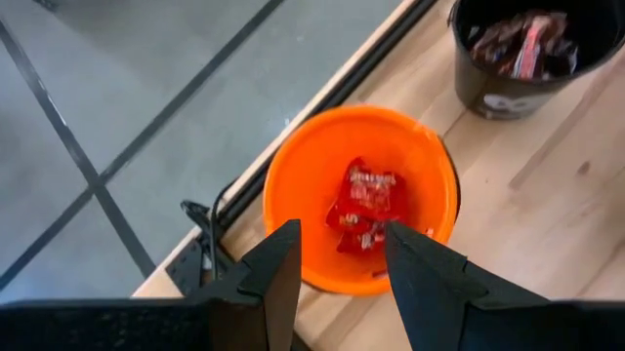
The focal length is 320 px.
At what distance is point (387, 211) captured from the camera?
0.352 metres

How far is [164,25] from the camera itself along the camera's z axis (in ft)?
5.960

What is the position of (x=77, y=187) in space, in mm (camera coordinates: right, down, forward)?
(-1265, 49, 1666)

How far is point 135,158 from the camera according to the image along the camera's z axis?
161.0 centimetres

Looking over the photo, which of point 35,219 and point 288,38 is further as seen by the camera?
point 35,219

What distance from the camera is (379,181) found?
35.7 centimetres

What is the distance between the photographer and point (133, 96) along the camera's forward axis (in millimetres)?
1737

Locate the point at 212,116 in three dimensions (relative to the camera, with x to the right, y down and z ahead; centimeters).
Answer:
(-50.4, -30.4, 154.8)

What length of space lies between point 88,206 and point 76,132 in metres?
0.481

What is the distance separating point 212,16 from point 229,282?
199.0 centimetres

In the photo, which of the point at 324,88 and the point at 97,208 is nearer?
the point at 324,88

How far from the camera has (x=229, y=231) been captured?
0.441m

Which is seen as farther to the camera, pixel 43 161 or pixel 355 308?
pixel 43 161

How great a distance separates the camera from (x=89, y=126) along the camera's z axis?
1.766 metres

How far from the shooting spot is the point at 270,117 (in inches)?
57.27

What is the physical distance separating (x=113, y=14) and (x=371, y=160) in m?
2.317

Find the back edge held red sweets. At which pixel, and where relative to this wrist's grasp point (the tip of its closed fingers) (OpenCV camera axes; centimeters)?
(366, 204), offset (4.8, 1.0, 24.8)

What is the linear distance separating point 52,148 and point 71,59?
0.591 metres
